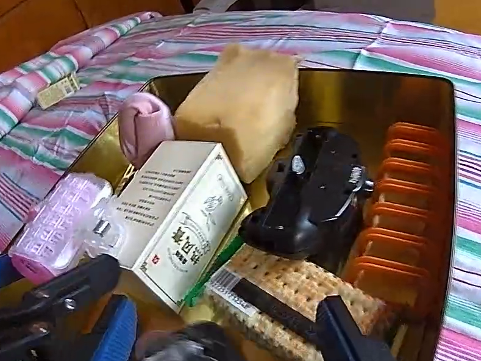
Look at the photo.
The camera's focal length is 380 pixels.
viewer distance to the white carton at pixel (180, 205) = 203 mm
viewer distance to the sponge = 230 mm
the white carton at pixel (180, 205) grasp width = 66 mm
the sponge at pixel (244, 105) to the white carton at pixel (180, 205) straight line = 77 mm
